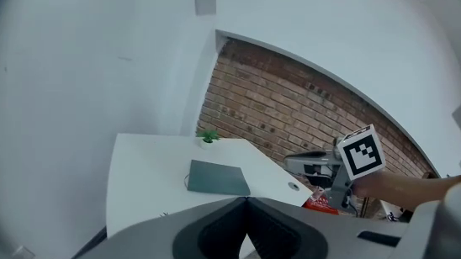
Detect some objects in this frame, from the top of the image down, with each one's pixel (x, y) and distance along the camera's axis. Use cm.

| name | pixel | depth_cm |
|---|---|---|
| small green potted plant | [208, 137] | 59.7 |
| dark green notebook | [204, 177] | 42.2 |

